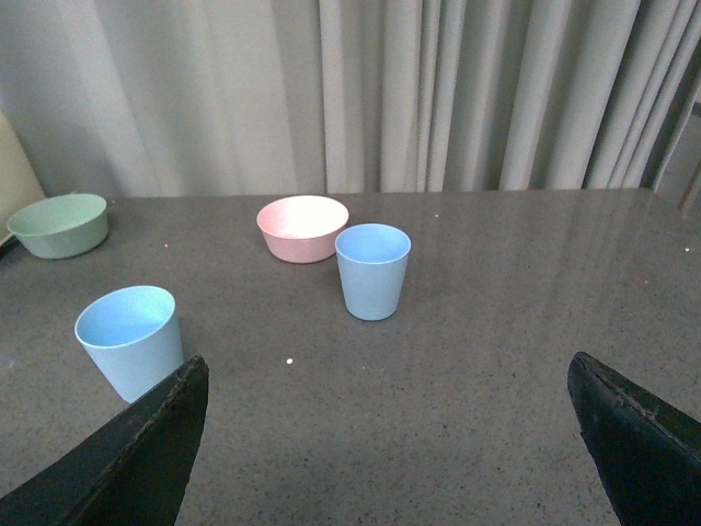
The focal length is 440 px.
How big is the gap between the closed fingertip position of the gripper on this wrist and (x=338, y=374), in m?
0.311

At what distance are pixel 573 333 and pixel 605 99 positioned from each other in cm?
40.4

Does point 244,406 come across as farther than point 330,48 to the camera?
No

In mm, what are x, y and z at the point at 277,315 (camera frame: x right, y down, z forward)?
(-79, 51, 473)

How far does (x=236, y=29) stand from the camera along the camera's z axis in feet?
1.969

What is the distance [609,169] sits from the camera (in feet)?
2.364

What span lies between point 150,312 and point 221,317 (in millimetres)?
91

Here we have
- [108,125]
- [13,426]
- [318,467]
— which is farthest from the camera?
[108,125]

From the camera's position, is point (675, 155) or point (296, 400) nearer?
point (296, 400)

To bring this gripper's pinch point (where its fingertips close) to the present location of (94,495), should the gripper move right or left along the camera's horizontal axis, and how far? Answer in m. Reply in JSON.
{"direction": "left", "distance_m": 0.044}

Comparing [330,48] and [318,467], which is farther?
[330,48]

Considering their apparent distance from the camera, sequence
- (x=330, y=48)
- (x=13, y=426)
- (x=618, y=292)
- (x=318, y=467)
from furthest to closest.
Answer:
1. (x=330, y=48)
2. (x=618, y=292)
3. (x=13, y=426)
4. (x=318, y=467)

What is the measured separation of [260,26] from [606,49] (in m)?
0.479

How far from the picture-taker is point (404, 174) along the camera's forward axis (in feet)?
2.348

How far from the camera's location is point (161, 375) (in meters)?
0.363

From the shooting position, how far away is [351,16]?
1.929 ft

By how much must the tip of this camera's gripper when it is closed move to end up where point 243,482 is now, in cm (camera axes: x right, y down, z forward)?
(-8.5, 13.3, 21.3)

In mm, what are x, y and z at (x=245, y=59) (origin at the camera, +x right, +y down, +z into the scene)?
(-151, -300, 624)

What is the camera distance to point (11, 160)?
62.1 centimetres

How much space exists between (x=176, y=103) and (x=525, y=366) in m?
0.611

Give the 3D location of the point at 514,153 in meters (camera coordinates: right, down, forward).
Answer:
(0.270, -0.189, 0.717)

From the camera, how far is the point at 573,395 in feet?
0.326

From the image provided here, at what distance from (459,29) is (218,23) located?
330 mm

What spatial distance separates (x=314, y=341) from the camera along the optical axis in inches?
17.30

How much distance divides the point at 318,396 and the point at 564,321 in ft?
0.901

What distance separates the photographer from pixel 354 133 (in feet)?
2.251

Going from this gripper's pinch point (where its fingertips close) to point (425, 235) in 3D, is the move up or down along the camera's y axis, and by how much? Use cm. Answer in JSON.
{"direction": "up", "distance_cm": 7.0}
